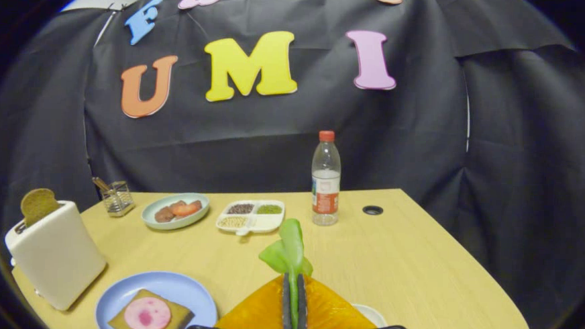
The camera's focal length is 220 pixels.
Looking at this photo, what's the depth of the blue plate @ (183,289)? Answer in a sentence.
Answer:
The camera sees the blue plate @ (183,289) at a depth of 249 mm.
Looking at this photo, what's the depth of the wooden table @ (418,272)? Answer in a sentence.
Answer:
The camera sees the wooden table @ (418,272) at a depth of 279 mm.
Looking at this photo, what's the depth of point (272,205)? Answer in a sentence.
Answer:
The camera sees point (272,205) at a depth of 589 mm.
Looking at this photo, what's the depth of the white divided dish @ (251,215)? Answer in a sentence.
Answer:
The camera sees the white divided dish @ (251,215) at a depth of 520 mm.
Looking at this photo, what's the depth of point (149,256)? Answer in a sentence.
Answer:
The camera sees point (149,256) at a depth of 349 mm.
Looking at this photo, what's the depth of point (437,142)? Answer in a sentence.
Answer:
The camera sees point (437,142) at a depth of 718 mm.
